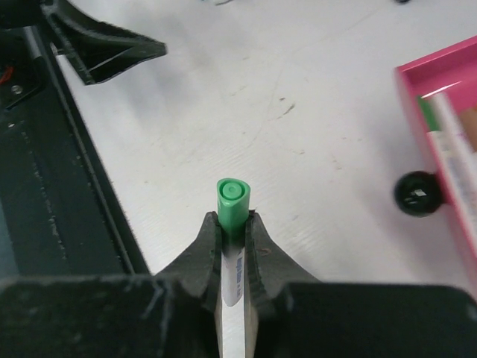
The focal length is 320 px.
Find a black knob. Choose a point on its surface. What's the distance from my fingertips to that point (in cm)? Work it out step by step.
Where the fingertips would meet: at (235, 220), depth: about 14.9 cm
Black knob: at (418, 198), depth: about 20.1 cm
Ahead = object depth - fingertip depth = 20.1 - 14.9 = 5.2 cm
Right of the fingertips: about 11.4 cm
Down from the fingertips: about -0.8 cm
Straight-line distance = sqrt(ahead^2 + right^2 + down^2) = sqrt(5.2^2 + 11.4^2 + (-0.8)^2) = 12.6 cm
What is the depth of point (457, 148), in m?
0.210
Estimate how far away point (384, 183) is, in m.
0.327
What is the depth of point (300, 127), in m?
0.366
